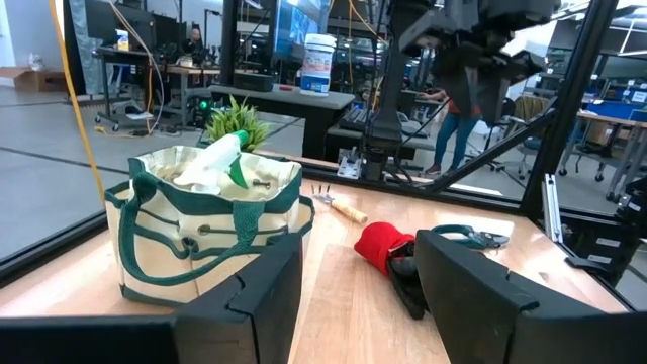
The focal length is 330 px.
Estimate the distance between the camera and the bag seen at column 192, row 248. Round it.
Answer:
Approximately 0.3 metres
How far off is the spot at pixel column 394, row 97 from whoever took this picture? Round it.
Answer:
Approximately 0.7 metres
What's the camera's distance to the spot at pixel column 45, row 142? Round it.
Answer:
Approximately 3.4 metres
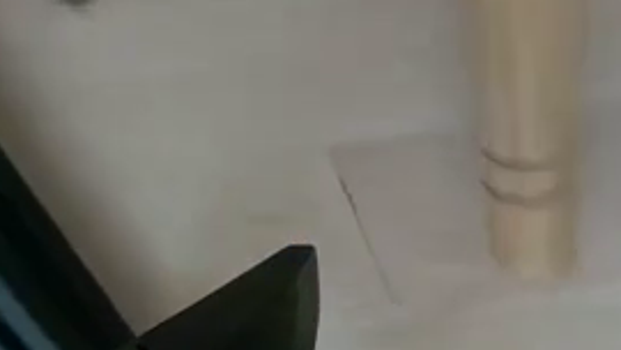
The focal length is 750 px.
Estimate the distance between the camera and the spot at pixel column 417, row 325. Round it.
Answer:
Approximately 0.2 metres
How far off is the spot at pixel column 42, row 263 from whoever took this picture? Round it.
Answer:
Approximately 0.2 metres
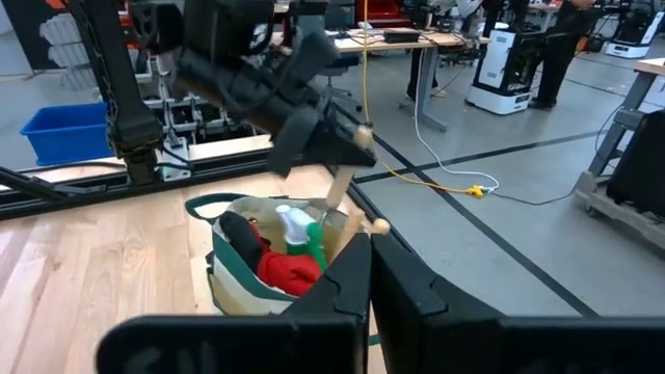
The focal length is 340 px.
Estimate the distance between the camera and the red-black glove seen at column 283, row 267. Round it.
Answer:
Approximately 0.3 metres
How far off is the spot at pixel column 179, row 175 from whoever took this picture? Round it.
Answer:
Approximately 0.7 metres
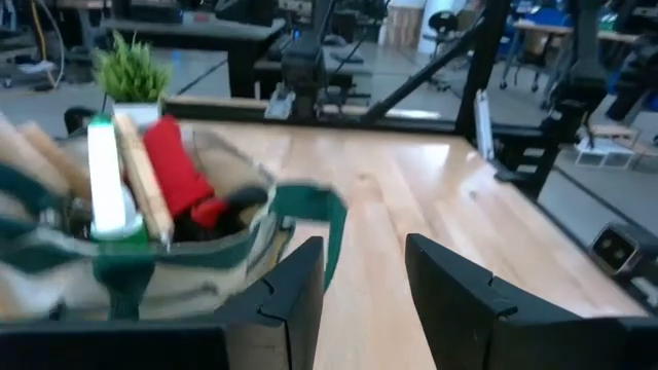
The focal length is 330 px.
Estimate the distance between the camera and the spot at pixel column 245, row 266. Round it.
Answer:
Approximately 0.2 metres
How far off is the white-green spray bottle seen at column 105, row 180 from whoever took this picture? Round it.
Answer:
Approximately 0.2 metres
